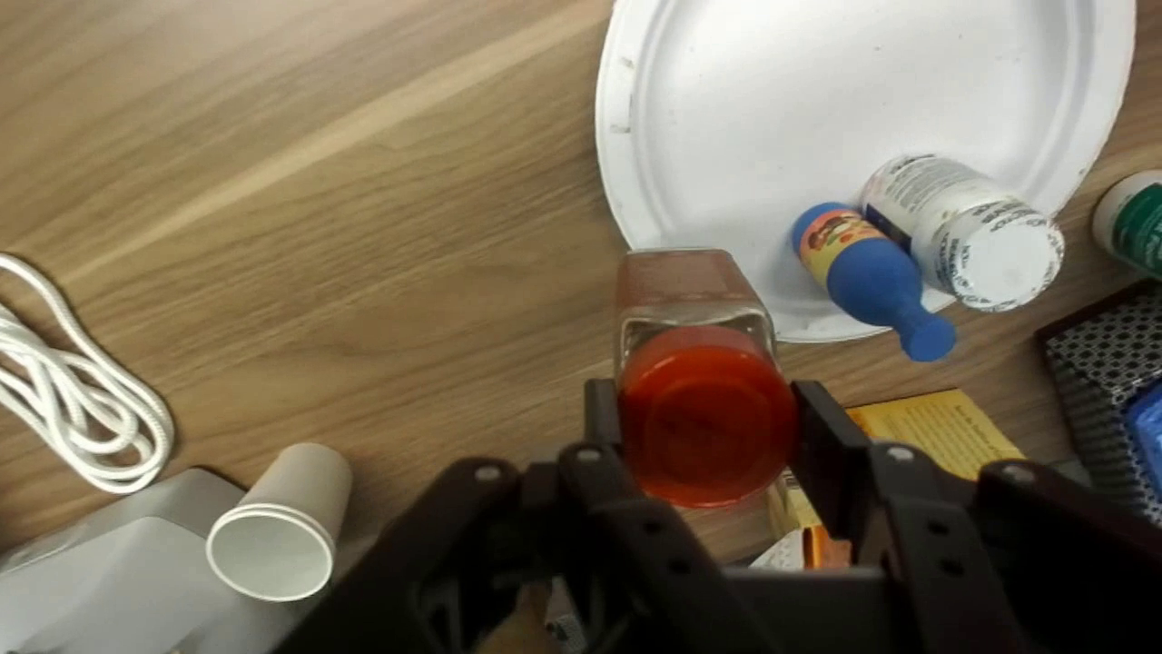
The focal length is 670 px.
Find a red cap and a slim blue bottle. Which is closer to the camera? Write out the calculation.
Red cap: at (708, 407), depth ≈ 15.5 cm
Slim blue bottle: at (861, 266), depth ≈ 26.2 cm
Depths: 15.5 < 26.2
Answer: red cap
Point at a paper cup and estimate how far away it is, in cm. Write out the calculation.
Pixel: (272, 539)
Edge pixels: (260, 599), (293, 446)
Span in pixels = √((293 - 260)² + (599 - 446)²) = 157 px
Real span ≈ 8.0 cm
Distance = focal length × real span / span in pixels = 670 × 8.0 / 157 = 34.1 cm
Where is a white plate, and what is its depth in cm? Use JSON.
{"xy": [764, 94], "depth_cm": 29.4}
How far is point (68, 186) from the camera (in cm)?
31.2
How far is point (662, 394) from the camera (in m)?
0.155
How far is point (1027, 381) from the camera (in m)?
0.365
